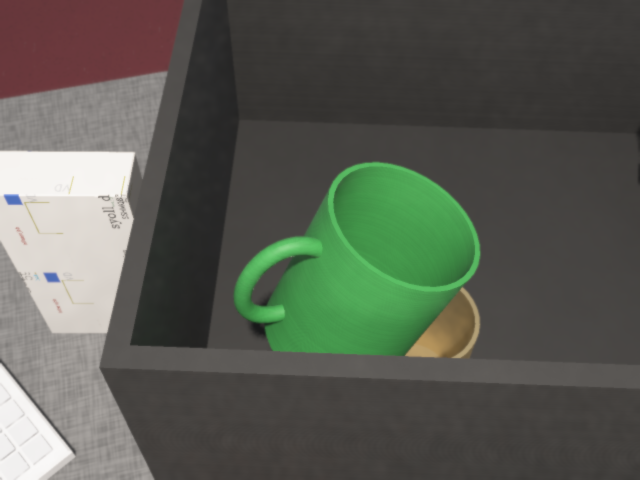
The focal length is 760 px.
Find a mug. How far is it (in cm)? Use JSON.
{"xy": [350, 289], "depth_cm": 39.3}
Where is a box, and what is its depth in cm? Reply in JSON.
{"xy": [69, 230], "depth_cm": 51.2}
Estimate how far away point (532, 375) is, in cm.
36.6
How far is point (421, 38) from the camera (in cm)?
67.9
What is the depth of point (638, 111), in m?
0.74
